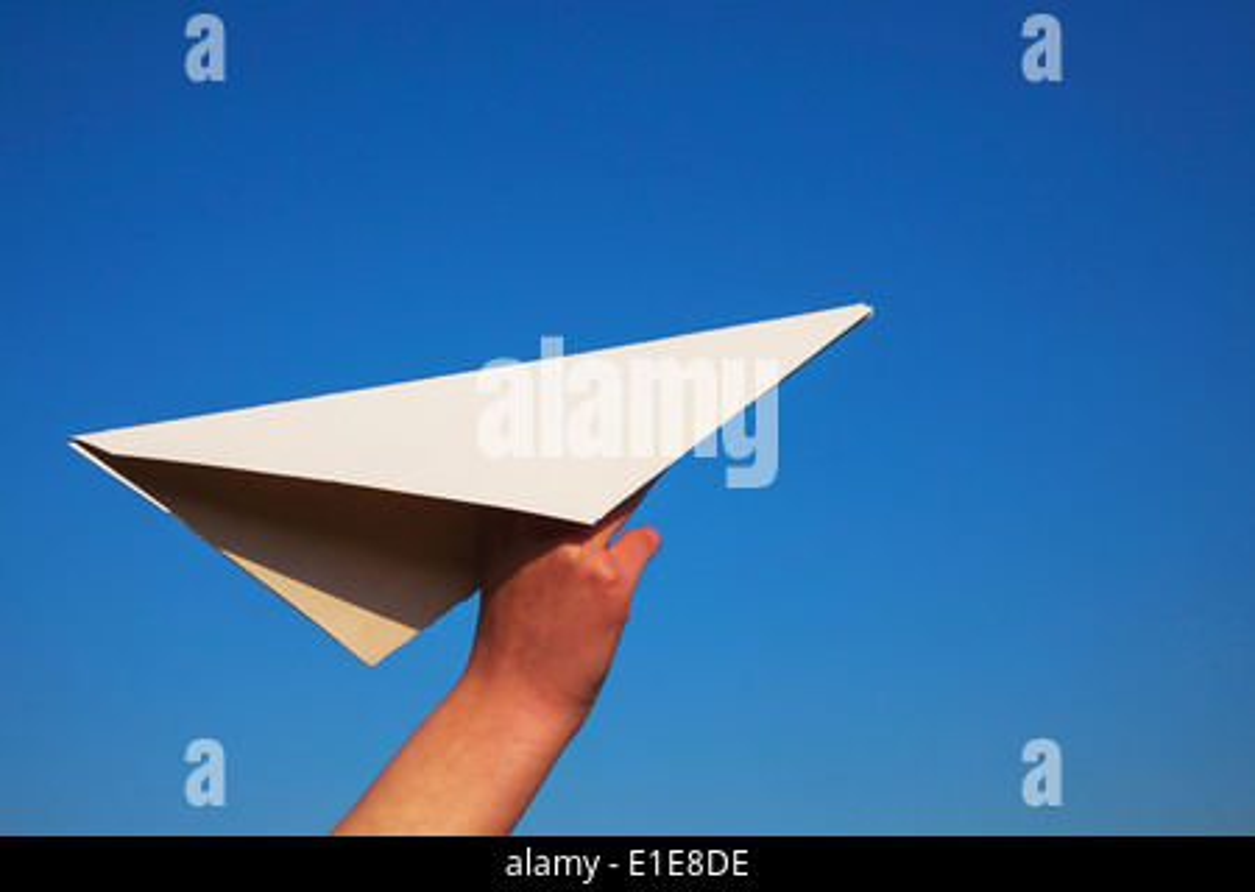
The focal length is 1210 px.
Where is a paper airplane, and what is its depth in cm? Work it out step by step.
Position in the image: (439, 466)
Endpoints: (193, 528), (868, 316)
Span in the image = √((868 − 193)² + (528 − 316)²) = 708 px
Physical span ≈ 26.0 cm
Distance = focal length × physical span / span in the image = 1210 × 26.0 / 708 = 44.4 cm
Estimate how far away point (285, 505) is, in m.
0.461
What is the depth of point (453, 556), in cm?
48.3
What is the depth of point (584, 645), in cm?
41.4
